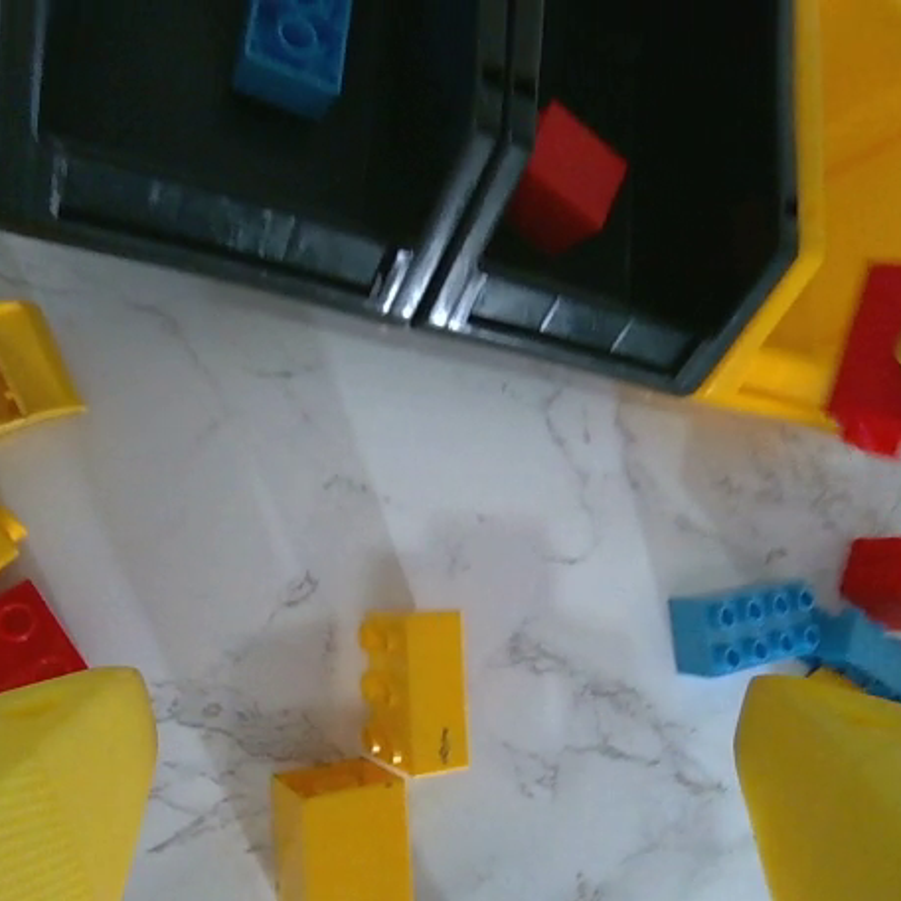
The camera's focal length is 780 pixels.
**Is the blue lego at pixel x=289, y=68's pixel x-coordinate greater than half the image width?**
no

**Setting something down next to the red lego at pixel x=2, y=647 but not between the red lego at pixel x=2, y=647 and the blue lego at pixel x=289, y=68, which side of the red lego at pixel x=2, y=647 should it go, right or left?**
left

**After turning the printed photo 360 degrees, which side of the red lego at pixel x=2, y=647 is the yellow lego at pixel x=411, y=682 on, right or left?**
right

